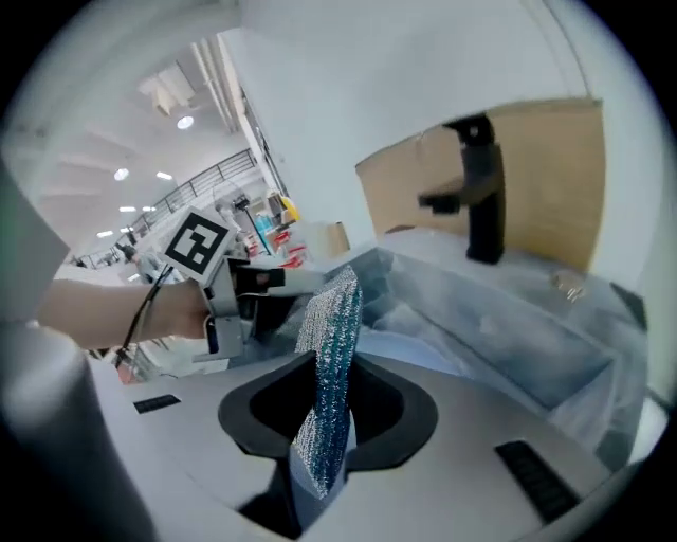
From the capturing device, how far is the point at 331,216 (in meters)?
1.01

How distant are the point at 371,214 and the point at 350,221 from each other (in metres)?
0.26

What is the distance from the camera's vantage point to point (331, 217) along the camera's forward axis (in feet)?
3.34

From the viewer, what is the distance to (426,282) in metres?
0.26

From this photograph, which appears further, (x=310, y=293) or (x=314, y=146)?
(x=314, y=146)

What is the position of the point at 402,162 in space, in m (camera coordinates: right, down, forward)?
(0.154, -0.261, 0.329)

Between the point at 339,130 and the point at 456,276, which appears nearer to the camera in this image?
the point at 456,276

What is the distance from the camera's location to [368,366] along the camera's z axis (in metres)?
0.08

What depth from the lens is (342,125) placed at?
18.03 inches

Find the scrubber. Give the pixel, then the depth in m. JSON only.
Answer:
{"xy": [330, 360], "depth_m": 0.090}

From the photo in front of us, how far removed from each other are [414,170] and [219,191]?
564.9cm

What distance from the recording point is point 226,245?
0.463 ft

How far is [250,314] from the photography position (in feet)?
0.56

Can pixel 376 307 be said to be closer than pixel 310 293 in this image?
No

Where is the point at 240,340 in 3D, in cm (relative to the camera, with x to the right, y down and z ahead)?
(-10.7, 7.7, 15.3)

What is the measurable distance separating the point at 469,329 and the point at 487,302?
66 mm

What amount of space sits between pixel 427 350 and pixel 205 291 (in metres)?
0.33

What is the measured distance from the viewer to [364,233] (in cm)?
74.4
